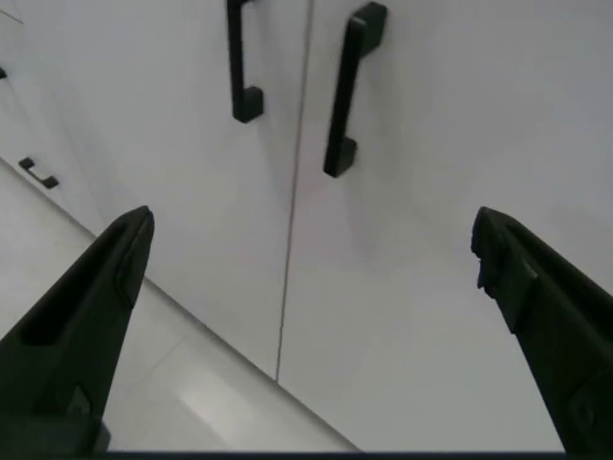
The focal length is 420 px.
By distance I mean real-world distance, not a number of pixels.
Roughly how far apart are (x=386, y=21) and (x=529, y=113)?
0.078 meters

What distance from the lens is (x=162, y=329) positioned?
76.5cm

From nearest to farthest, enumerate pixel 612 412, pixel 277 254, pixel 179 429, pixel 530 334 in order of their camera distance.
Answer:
1. pixel 612 412
2. pixel 530 334
3. pixel 277 254
4. pixel 179 429

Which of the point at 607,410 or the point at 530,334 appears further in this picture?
the point at 530,334

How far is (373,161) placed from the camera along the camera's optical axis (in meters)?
0.259

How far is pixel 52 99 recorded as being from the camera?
537mm

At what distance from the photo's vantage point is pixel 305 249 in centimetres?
36.7

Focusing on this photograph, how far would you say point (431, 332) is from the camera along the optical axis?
322mm

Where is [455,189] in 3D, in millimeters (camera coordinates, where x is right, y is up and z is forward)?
(81, 22, 233)

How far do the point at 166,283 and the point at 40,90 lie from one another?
34.5 cm

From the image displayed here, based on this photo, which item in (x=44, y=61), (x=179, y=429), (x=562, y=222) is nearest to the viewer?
(x=562, y=222)

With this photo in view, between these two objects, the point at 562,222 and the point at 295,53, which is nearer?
the point at 562,222

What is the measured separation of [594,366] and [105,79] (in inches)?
18.65

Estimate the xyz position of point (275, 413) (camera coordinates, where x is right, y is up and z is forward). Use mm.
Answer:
(-53, -302, 682)

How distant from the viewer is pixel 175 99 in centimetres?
36.3

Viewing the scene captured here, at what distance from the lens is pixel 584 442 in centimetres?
7.9

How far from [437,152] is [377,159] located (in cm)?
4.0

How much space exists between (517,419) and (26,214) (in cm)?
101.6

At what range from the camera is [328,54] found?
0.233 m

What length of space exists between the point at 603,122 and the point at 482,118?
0.047 metres

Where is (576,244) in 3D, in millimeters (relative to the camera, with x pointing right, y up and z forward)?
(130, -7, 207)

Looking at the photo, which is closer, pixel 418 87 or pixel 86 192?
pixel 418 87

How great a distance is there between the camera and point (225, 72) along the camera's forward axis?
300mm
